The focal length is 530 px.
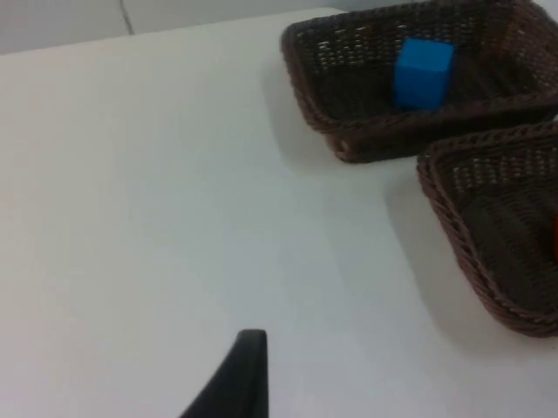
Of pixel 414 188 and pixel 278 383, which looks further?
pixel 414 188

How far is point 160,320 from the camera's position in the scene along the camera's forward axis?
1.467 feet

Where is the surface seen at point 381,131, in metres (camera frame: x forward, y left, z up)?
(0.485, -0.090, 0.079)

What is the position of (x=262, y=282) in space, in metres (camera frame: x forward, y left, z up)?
(0.466, 0.017, -0.056)

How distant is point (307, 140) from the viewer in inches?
22.78

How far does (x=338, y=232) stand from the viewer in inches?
19.53

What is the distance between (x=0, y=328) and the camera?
0.451 m

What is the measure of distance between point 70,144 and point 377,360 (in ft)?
1.330

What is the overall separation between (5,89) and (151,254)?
34.5 cm

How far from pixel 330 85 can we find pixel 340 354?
322 mm

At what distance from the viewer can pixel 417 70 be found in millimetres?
535

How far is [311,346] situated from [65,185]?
31.0 centimetres

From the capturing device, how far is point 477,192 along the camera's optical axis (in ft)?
1.621

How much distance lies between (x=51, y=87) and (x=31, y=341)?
355 mm

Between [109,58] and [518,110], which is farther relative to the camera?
[109,58]

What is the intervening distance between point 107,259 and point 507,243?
1.161 ft

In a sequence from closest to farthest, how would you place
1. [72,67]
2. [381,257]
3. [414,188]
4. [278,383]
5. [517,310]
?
1. [517,310]
2. [278,383]
3. [381,257]
4. [414,188]
5. [72,67]

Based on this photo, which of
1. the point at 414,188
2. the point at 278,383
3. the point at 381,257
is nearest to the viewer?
the point at 278,383

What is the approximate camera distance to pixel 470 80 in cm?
60.2

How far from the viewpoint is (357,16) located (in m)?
0.601

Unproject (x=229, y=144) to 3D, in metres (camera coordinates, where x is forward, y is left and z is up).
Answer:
(0.582, 0.057, 0.082)

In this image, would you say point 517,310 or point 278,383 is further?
point 278,383

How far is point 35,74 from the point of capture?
2.249 ft
